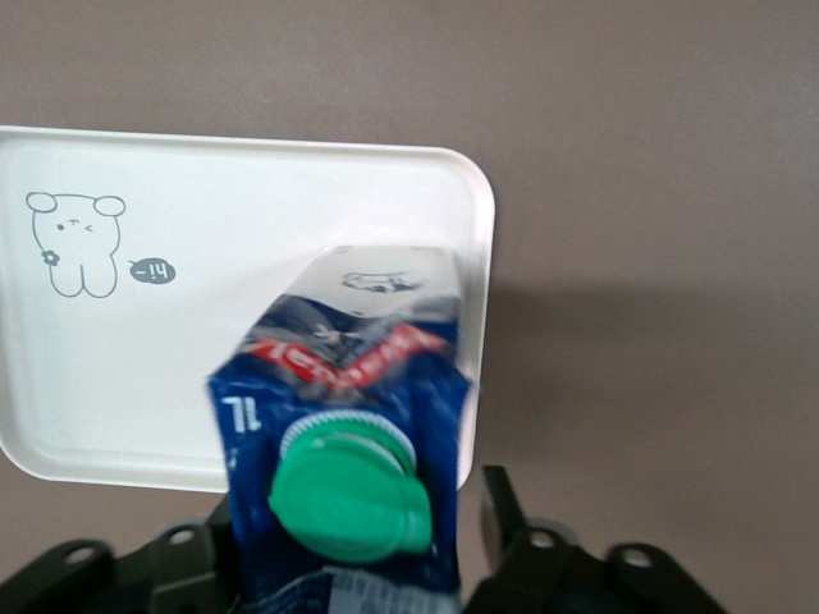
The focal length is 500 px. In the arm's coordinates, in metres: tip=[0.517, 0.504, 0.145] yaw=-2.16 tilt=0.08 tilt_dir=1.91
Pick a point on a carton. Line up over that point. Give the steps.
Carton: at (347, 383)
Going straight down, the gripper lands at: (404, 362)
Error right in the image ≈ 0.000 m
Error up in the image ≈ 0.055 m (measured in the arm's xy plane; from this camera angle, the point appears below the landing spot)
Image right, in the arm's axes = (cos(yaw), sin(yaw)) = (cos(-2.16), sin(-2.16)) = (-0.556, -0.831)
Image up, in the arm's axes = (-sin(yaw), cos(yaw)) = (0.831, -0.556)
Move = error right * image right + error up * image up = 0.000 * (-0.556, -0.831) + 0.055 * (0.831, -0.556) = (0.046, -0.031) m
New position = tip + move = (0.517, 0.504) + (0.046, -0.031) = (0.563, 0.473) m
Length of the move = sqrt(0.046^2 + (-0.031)^2) = 0.055 m
Already lined up (within 0.02 m)? 0.055 >= 0.02, so no
